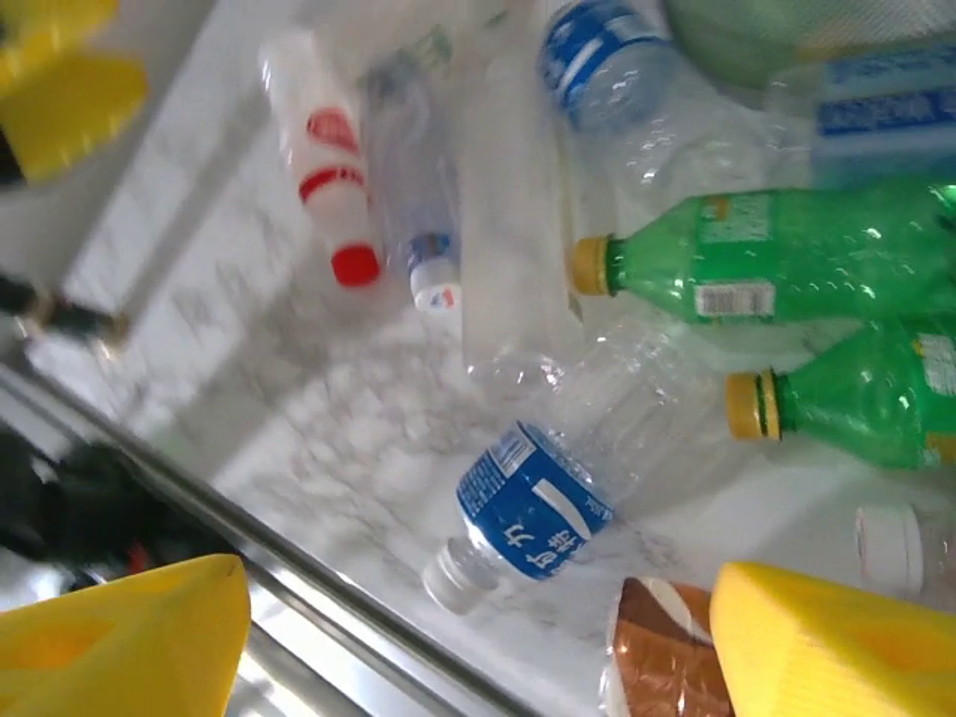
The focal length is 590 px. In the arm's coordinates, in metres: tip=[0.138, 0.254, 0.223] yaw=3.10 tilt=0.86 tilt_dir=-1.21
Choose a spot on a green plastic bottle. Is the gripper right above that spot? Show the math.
Green plastic bottle: at (784, 254)
Spot straight below the gripper: (652, 582)
Error right in the image ≈ 0.066 m
Error up in the image ≈ 0.127 m
Image right, in the arm's axes = (cos(yaw), sin(yaw)) = (cos(3.10), sin(3.10)) = (-0.999, 0.042)
Image up, in the arm's axes = (-sin(yaw), cos(yaw)) = (-0.042, -0.999)
Move = error right × image right + error up × image up = 0.066 × (-0.999, 0.042) + 0.127 × (-0.042, -0.999) = (-0.071, -0.124) m
Goal = tip + move = (0.138, 0.254) + (-0.071, -0.124) = (0.067, 0.130) m
Distance to move = √((-0.071)² + (-0.124)²) = 0.143 m
Lined up (within 0.02 m)? 0.143 ≥ 0.02, so no
